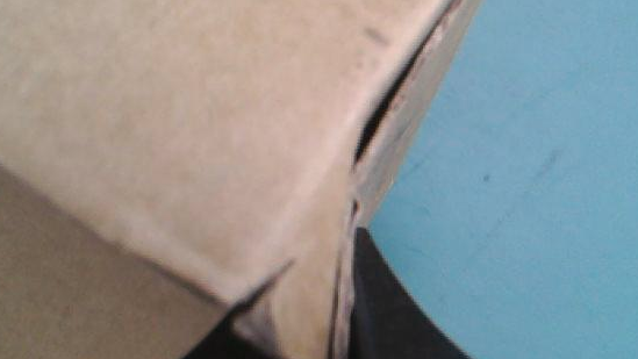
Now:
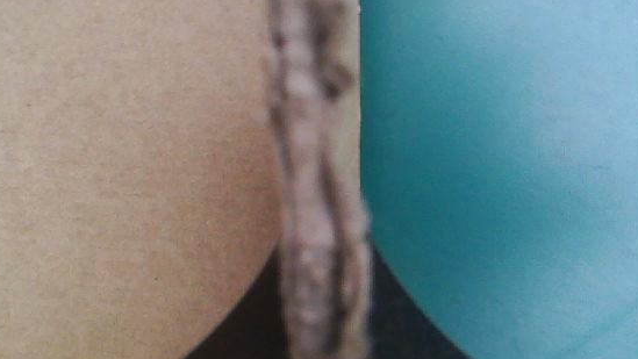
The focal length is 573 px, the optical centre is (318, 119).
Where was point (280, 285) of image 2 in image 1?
on the gripper
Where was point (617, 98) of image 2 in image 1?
out of view
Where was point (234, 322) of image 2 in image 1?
on the gripper
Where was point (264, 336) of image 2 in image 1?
on the gripper
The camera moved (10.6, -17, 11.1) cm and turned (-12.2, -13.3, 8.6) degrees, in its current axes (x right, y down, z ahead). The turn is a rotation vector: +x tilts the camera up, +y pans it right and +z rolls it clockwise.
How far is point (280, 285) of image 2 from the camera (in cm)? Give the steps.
Same point in image 1: it moves with the camera, so can't triangulate
Estimated depth ≈ 9.4 cm
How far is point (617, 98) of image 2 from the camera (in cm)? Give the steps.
Same point in image 1: out of view, so can't triangulate
Estimated depth ≈ 14.4 cm
